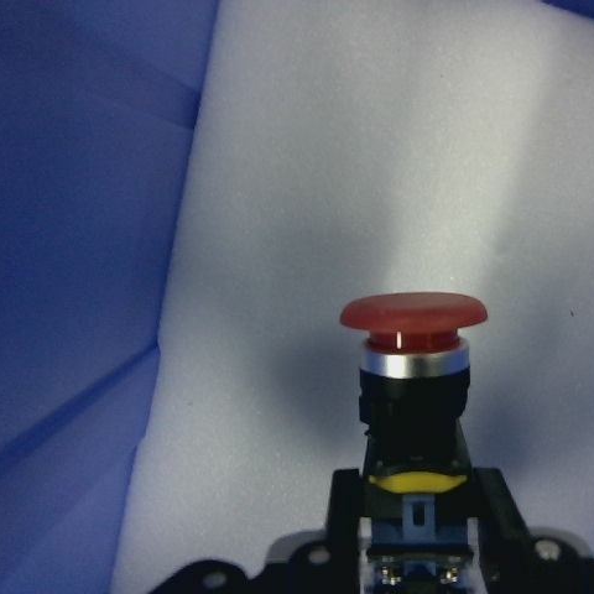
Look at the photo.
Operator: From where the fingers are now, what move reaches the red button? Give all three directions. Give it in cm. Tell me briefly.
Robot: 0 centimetres left, 5 centimetres up and 0 centimetres back to reach the red button.
